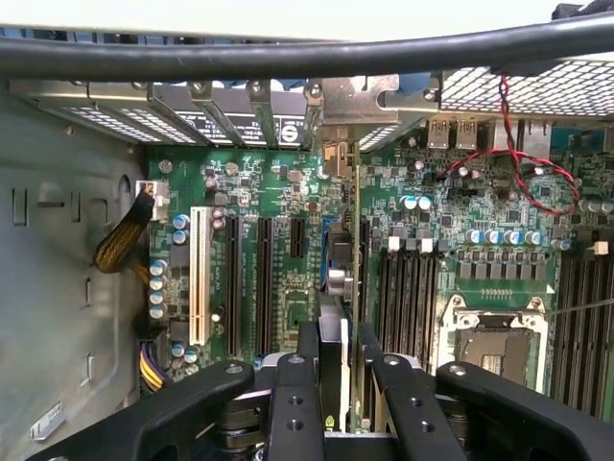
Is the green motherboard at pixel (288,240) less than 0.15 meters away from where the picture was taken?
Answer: no
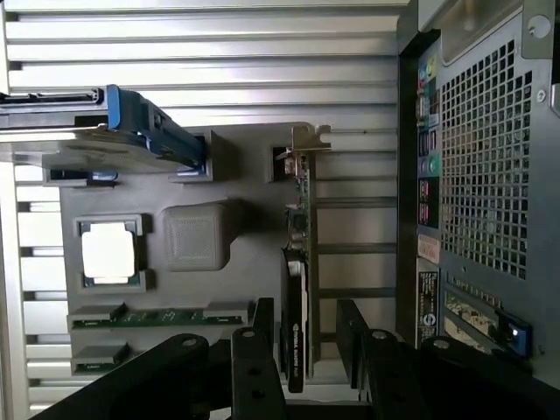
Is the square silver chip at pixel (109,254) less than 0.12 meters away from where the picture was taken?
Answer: no
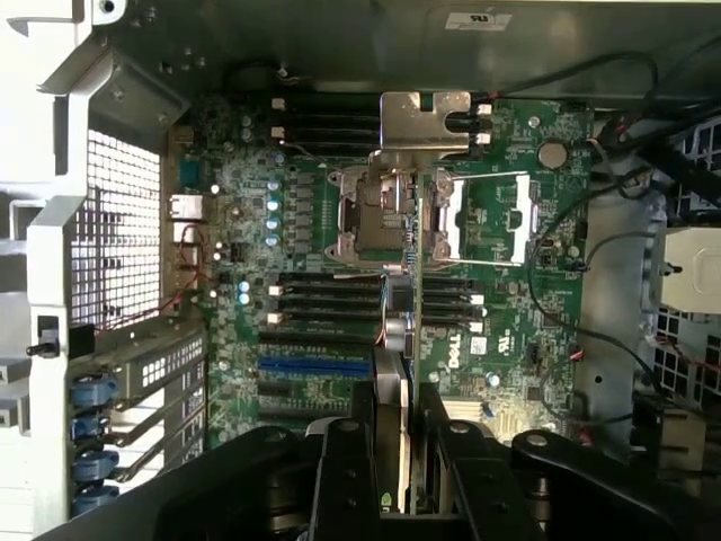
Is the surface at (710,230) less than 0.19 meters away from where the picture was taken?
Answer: no
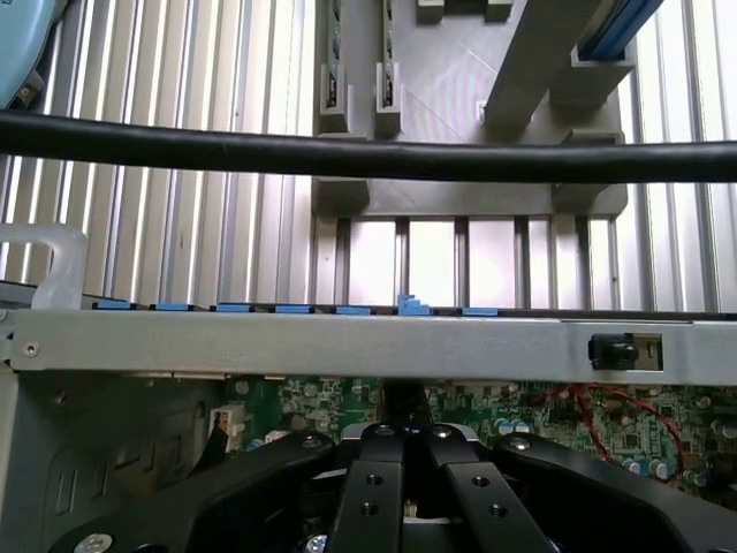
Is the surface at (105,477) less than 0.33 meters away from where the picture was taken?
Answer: yes
